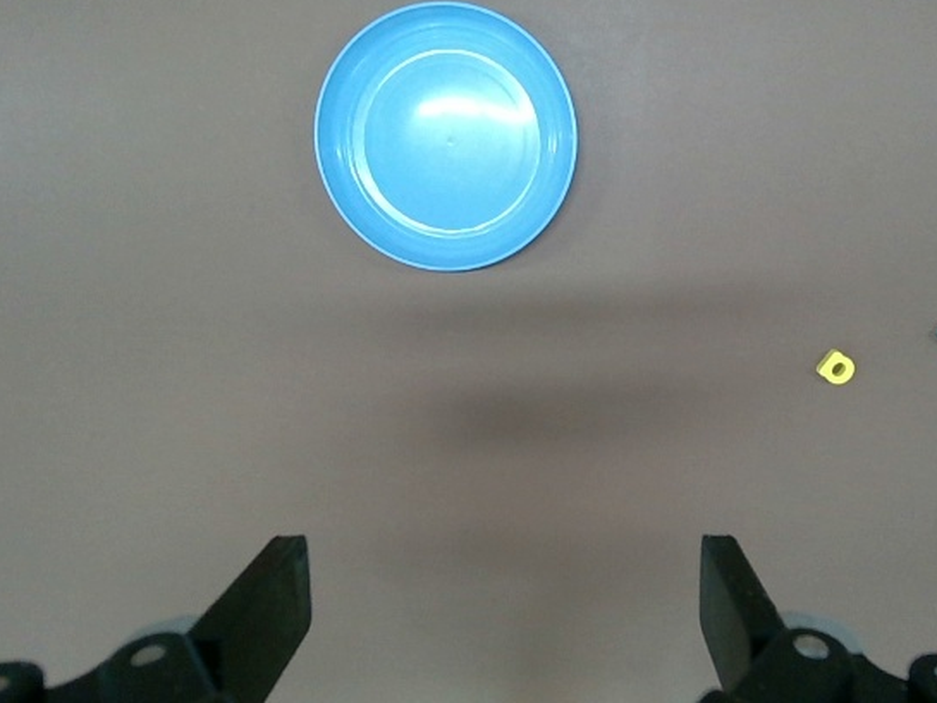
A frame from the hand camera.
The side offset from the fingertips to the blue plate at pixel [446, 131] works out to 7.0 cm to the left.
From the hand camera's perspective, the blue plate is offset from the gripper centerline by 16.0 cm up.
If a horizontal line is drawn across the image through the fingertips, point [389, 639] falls below it.
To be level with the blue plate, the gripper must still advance 36.8 cm.
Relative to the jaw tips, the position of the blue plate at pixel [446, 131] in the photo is higher.
